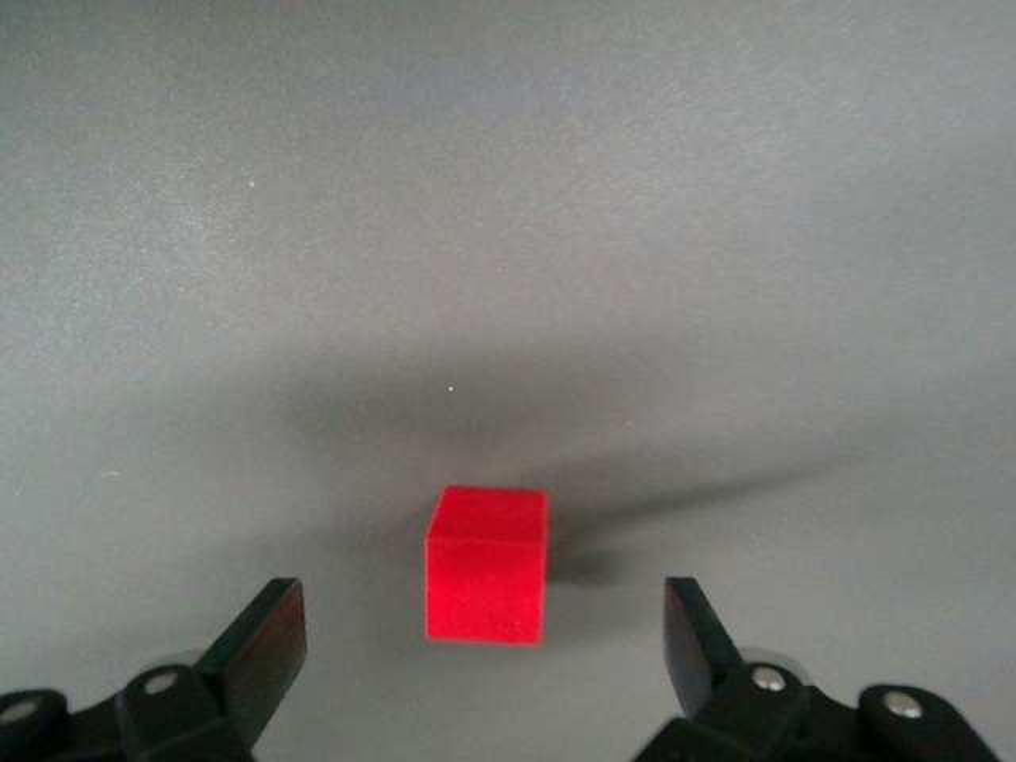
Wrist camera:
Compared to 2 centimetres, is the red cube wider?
yes
